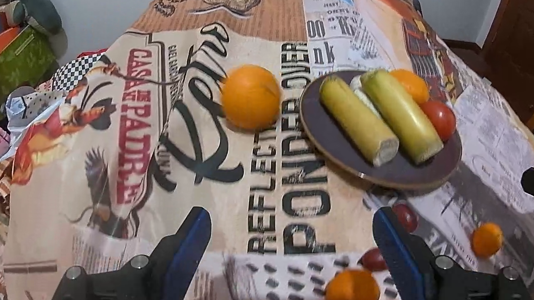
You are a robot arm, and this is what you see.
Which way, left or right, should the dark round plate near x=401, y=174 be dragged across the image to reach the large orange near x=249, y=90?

left

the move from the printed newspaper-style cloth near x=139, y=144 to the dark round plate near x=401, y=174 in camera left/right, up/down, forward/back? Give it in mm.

right: 265 mm, down: 28 mm, back: 6 mm

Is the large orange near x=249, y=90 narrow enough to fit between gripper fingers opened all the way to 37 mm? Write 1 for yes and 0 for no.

0

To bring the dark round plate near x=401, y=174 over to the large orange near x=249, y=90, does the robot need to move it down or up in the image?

up

